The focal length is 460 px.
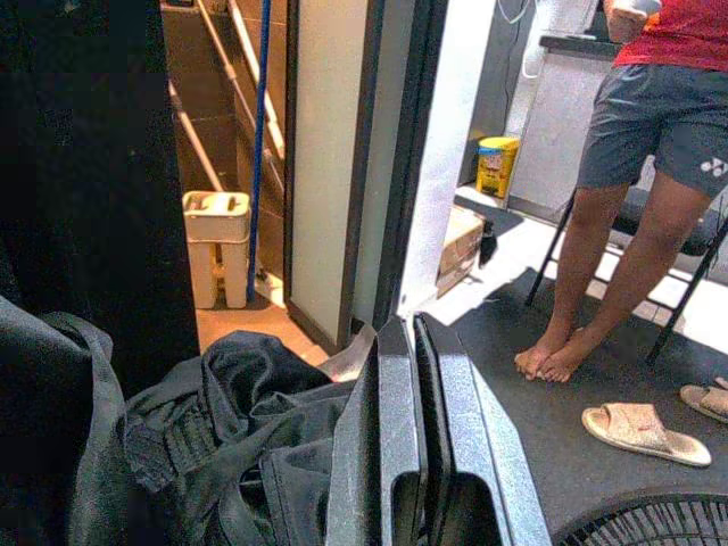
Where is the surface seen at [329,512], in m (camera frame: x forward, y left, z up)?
(0.064, 0.005, -0.034)

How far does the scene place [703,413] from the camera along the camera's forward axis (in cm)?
121.3

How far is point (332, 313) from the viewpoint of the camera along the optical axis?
1.161m

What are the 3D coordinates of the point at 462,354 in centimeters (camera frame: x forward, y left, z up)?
(8.9, -1.9, -1.7)

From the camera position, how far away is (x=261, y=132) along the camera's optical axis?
47.58 inches

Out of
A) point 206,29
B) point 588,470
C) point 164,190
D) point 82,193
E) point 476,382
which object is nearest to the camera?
point 476,382

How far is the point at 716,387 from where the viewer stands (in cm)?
131.5

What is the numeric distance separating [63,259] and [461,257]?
1.328m

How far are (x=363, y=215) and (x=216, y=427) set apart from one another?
0.764m

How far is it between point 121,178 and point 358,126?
0.642m

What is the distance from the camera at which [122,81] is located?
32.6 centimetres

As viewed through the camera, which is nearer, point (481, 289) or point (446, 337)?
point (446, 337)

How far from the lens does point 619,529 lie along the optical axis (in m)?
0.347

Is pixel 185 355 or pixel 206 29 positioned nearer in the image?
pixel 185 355

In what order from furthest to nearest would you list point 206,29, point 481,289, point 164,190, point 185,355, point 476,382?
point 481,289 → point 206,29 → point 185,355 → point 164,190 → point 476,382

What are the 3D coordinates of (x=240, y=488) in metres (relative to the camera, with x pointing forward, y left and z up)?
(0.292, 0.078, -0.141)

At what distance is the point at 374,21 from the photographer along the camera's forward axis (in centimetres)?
84.1

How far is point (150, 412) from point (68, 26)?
0.294m

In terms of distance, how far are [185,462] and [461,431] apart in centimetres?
32.4

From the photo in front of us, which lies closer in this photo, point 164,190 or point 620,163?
point 164,190

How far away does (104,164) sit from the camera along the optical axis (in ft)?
1.109

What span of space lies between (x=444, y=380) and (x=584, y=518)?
14.25 inches

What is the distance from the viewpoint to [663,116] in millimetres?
1029
